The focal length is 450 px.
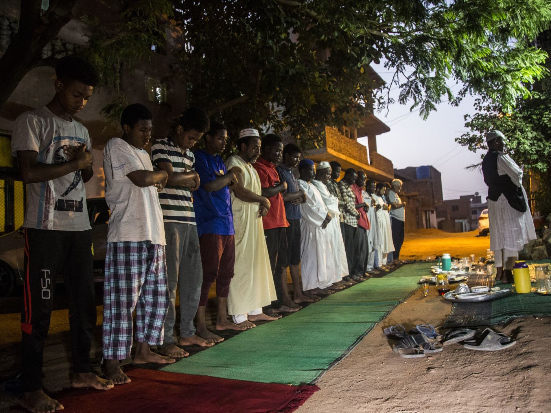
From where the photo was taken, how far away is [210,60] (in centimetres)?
815

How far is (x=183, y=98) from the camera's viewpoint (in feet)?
41.4

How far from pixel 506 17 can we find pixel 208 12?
14.5 feet

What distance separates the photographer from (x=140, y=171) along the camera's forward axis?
290 cm

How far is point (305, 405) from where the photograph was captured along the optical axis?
2.23m

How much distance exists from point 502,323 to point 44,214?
11.1 ft

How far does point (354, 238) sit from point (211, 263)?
456 cm

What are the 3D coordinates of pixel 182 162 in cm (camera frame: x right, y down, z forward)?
(-75, -35, 359)

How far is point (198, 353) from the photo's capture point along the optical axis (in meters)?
3.36

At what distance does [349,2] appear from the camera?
238 inches

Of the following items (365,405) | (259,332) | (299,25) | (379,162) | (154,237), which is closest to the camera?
(365,405)

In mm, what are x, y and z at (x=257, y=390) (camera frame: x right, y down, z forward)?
(-98, 1012, 2450)

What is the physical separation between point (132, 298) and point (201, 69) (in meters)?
7.32

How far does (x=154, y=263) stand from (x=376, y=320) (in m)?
2.20

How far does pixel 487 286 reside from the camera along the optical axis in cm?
501

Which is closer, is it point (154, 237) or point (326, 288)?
point (154, 237)

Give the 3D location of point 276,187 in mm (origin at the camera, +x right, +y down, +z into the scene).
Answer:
(8, -208, 4911)

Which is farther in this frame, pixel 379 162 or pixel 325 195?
pixel 379 162

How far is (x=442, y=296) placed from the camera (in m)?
5.22

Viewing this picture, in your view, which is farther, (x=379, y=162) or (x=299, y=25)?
(x=379, y=162)

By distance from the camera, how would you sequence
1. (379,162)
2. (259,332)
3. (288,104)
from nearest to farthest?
(259,332) < (288,104) < (379,162)

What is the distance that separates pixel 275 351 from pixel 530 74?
6.52 metres

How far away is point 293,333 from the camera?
3842mm
